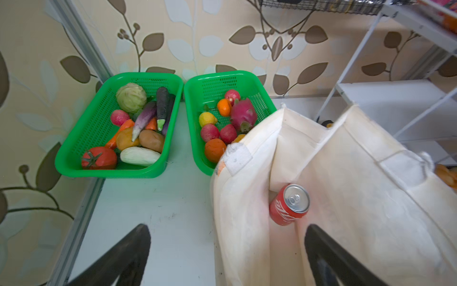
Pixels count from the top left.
From the viewpoint of someone looking back toward the camera, is the tote @ x=383, y=205 on their right or left?
=> left
To make the dragon fruit @ x=243, y=115 as far from the camera as the tote @ x=383, y=205, which way would the dragon fruit @ x=243, y=115 need to move, away from the camera or toward the camera?
=> toward the camera
In a horizontally flipped copy of this image, which side of the red soda can @ x=289, y=206 would the tote @ x=383, y=205 be on, left or right?
=> left
Which of the dragon fruit @ x=243, y=115 or the red soda can @ x=289, y=206 sits with a smaller gap to the image's upper border?
=> the dragon fruit
